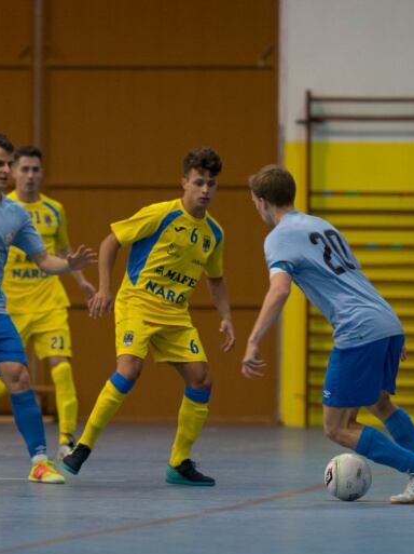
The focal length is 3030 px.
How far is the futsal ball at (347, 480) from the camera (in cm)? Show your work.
Edges: (347, 452), (347, 501)
Physical span: about 25.1 cm
Span in pixels = 501 - 452 = 49 px
Depth = focal length * physical span / span in pixels = 3030 * 25.1 / 49 = 1552.1 cm
